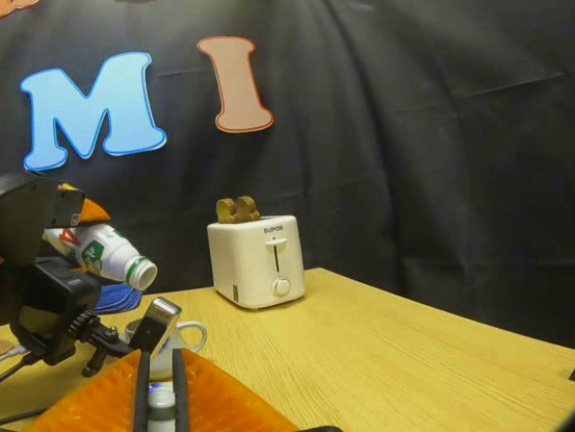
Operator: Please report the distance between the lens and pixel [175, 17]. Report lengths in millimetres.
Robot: 758
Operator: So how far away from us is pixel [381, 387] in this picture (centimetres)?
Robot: 25.8
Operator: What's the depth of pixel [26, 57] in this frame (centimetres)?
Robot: 59.0
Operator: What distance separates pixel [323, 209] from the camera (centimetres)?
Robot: 81.8
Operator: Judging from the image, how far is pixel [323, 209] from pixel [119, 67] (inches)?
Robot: 25.9
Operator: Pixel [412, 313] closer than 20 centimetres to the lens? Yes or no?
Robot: No.
